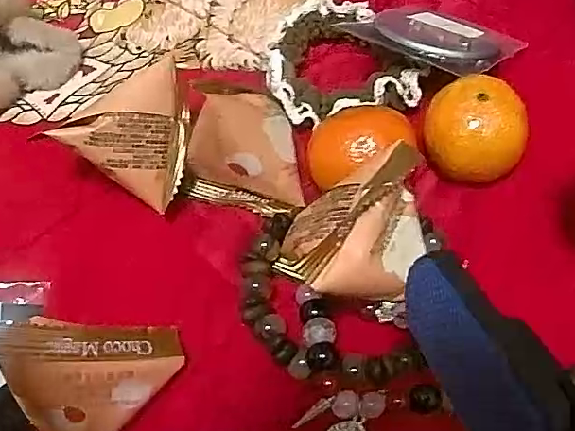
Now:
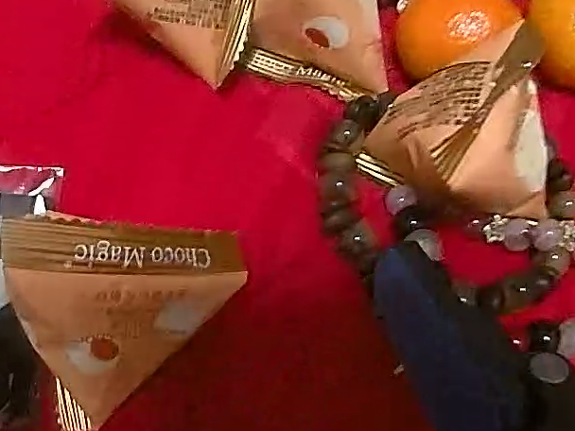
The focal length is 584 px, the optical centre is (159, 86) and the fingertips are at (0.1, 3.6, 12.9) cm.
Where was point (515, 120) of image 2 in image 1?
[384, 227]
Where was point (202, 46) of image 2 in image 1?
[148, 183]
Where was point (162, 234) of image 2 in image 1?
[113, 331]
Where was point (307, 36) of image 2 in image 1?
[230, 168]
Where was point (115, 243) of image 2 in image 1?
[76, 339]
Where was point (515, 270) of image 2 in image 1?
[399, 345]
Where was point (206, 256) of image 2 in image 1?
[148, 346]
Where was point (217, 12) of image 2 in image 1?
[157, 156]
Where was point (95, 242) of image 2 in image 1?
[60, 339]
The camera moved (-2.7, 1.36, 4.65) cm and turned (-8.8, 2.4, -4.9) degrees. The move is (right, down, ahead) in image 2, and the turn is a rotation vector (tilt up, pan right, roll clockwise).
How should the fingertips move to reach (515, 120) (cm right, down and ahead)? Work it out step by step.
Match in image 1: (384, 227)
Lens distortion: too large to triangulate
Estimated depth ≈ 11.5 cm
Right of the camera ≈ 8.1 cm
Down from the camera ≈ 0.8 cm
From the fingertips = (right, down, depth) - fingertips = (8.1, 0.8, 11.5) - (0.1, 3.6, 12.9) = (8.0, -2.8, -1.4) cm
Between the fingers? no
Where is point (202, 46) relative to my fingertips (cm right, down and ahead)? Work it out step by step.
Match in image 1: (148, 183)
Lens distortion: small
Corrected for the turn = (148, 183) rotated by (8.8, -2.4, 4.9) degrees = (119, 90)
Shift in x = 119 - 202 = -83 px
Pixels from centre = 119 - 159 = -40 px
Depth = (focal length × move right - pixels from centre × move ahead) / shift = (584 × (-2.7) - (-40) × 4.65) / (-83) = (-1576.8 - (-186)) / (-83) = -1390.8 / (-83) = 16.8 cm
Right of the camera = (x - centre x) × depth / focal length = (202 - 159) × 16.8 / 584 = 1.2 cm
Down from the camera = (y - centre y) × depth / focal length = (46 - 86) × 16.8 / 584 = -1.2 cm
From the fingertips = (right, down, depth) - fingertips = (1.2, -1.2, 16.8) - (0.1, 3.6, 12.9) = (1.1, -4.8, 3.9) cm
Between the fingers? no
